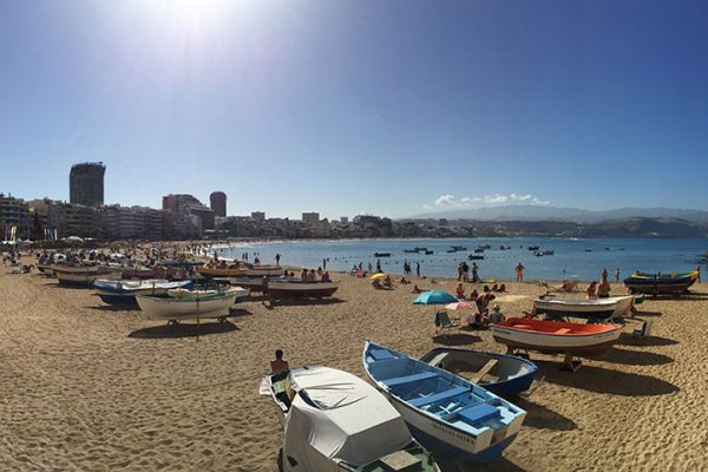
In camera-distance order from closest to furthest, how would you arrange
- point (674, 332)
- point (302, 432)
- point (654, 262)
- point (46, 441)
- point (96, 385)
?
point (302, 432)
point (46, 441)
point (96, 385)
point (674, 332)
point (654, 262)

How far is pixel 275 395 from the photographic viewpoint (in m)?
7.76

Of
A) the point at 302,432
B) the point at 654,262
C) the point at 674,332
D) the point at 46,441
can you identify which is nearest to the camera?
the point at 302,432

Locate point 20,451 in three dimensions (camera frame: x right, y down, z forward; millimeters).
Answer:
(-5562, 3593, 7488)

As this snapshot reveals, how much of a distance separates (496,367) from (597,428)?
90.5 inches

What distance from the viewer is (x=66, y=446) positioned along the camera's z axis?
7707mm

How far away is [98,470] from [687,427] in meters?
10.3

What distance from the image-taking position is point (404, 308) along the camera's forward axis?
75.6 feet

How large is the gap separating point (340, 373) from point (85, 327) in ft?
49.0

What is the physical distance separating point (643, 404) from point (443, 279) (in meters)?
32.7

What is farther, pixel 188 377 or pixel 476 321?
pixel 476 321

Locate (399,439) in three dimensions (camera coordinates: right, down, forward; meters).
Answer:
(0.59, 2.65, 5.84)

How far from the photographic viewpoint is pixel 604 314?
54.4ft

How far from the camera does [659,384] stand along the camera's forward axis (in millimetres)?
10781

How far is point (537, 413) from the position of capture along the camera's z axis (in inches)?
362

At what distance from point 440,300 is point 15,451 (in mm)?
12690

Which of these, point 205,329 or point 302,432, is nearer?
point 302,432

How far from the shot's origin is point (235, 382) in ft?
36.4

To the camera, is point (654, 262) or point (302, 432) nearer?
point (302, 432)

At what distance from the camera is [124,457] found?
7359mm

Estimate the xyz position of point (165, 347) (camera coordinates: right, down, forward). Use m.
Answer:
(-6.23, 3.69, 14.85)

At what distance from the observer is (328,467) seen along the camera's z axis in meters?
5.50

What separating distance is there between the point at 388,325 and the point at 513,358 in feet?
29.6
